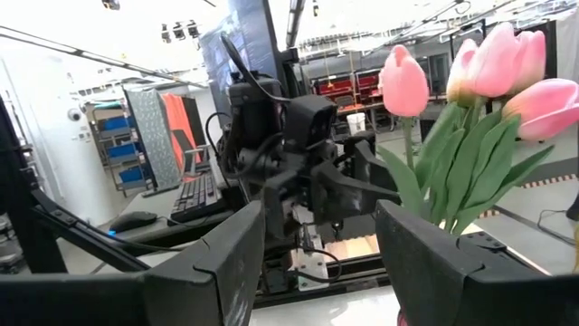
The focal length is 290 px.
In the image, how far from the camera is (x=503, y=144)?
20.7cm

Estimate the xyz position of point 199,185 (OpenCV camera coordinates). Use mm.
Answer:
(-333, 72, 1031)

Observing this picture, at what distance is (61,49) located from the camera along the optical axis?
3607 millimetres

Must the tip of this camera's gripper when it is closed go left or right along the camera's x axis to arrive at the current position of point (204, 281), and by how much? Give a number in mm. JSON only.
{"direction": "left", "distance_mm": 28}

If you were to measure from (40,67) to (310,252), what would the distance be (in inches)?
170.47

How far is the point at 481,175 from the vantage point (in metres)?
0.21

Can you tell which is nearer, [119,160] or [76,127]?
[76,127]

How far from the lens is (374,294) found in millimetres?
459

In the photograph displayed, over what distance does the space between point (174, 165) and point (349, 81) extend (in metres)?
2.96

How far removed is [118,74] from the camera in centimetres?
432.9

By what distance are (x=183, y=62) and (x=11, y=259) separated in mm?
3253

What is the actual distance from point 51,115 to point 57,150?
42.4 cm

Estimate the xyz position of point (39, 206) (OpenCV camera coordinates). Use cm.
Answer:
(-38.5, 6.2, 43.5)

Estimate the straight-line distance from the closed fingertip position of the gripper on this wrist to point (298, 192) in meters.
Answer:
0.17

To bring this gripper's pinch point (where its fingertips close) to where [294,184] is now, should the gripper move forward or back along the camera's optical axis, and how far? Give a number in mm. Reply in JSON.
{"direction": "forward", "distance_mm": 158}

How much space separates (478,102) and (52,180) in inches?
171.49

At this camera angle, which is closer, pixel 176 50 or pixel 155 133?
pixel 155 133

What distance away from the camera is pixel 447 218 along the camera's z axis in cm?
23.0

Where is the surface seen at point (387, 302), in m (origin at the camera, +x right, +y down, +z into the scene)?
(0.142, 0.207, 0.436)

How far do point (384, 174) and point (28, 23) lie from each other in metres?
4.63

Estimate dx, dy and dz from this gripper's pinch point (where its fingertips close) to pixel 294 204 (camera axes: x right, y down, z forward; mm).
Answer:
(-10, 18, 160)

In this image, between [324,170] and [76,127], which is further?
[76,127]

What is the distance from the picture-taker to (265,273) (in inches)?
18.93

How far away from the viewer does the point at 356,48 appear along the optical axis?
15.092 feet

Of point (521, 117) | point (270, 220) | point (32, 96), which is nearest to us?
point (521, 117)

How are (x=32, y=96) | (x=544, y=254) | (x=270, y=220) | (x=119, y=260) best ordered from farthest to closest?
(x=32, y=96)
(x=544, y=254)
(x=119, y=260)
(x=270, y=220)

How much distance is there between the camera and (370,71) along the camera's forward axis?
15.344ft
